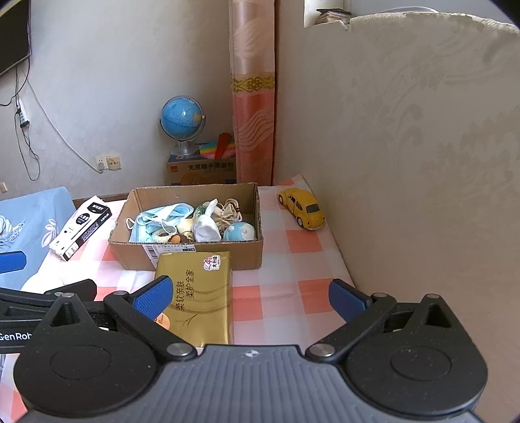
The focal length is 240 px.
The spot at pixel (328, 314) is 0.0 cm above the tabletop.
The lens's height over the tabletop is 28.4 cm.
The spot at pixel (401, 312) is 20.8 cm above the tabletop.
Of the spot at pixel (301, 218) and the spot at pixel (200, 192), the spot at pixel (200, 192) is higher.
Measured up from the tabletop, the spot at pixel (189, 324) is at 5.9 cm.
